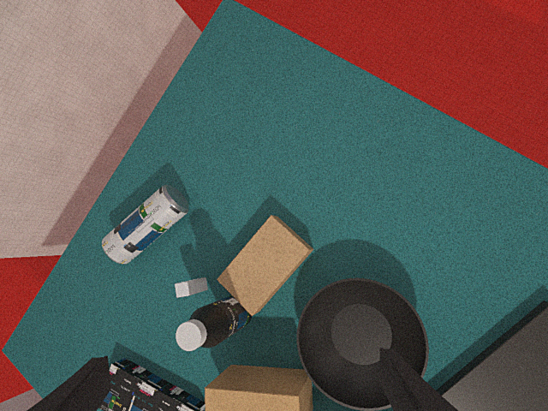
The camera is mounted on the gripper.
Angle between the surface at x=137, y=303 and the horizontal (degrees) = 0 deg
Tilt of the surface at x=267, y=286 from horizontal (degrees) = 0 deg
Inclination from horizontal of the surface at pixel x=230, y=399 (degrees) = 0 deg
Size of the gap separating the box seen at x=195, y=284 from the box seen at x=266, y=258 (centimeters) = 3.2 cm
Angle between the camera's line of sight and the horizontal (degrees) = 73 deg
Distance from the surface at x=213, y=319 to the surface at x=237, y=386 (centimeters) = 9.5 cm
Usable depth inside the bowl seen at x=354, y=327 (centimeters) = 4.1 cm
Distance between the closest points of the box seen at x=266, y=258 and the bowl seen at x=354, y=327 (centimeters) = 4.5 cm
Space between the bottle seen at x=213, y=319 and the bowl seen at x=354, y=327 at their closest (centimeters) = 7.5 cm
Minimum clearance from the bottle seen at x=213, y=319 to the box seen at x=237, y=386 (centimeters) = 5.1 cm
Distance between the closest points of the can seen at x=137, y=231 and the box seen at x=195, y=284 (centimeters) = 8.0 cm
